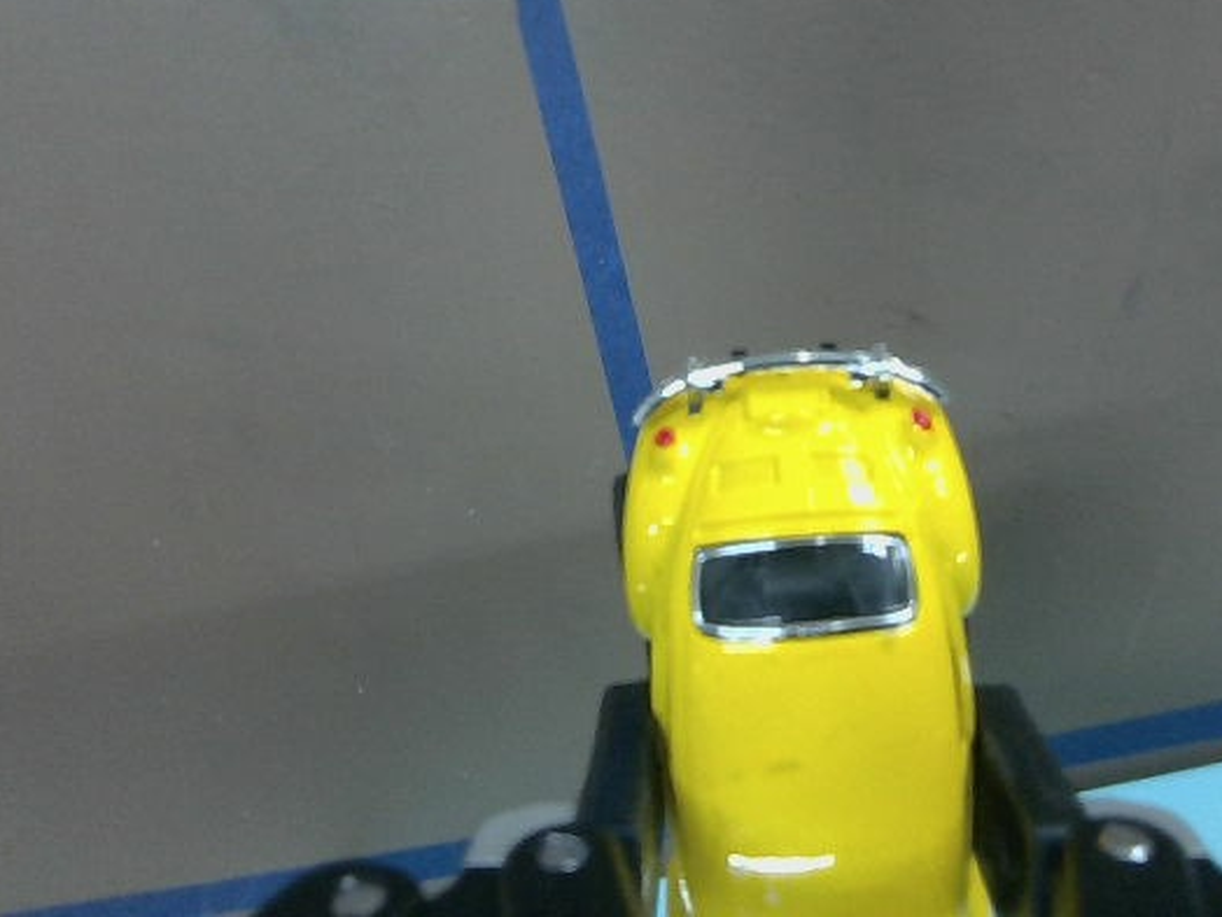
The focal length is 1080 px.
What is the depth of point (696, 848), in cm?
13.3
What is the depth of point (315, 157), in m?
0.24
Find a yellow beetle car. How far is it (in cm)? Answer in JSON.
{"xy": [801, 530], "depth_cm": 13.4}
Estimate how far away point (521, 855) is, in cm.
11.1
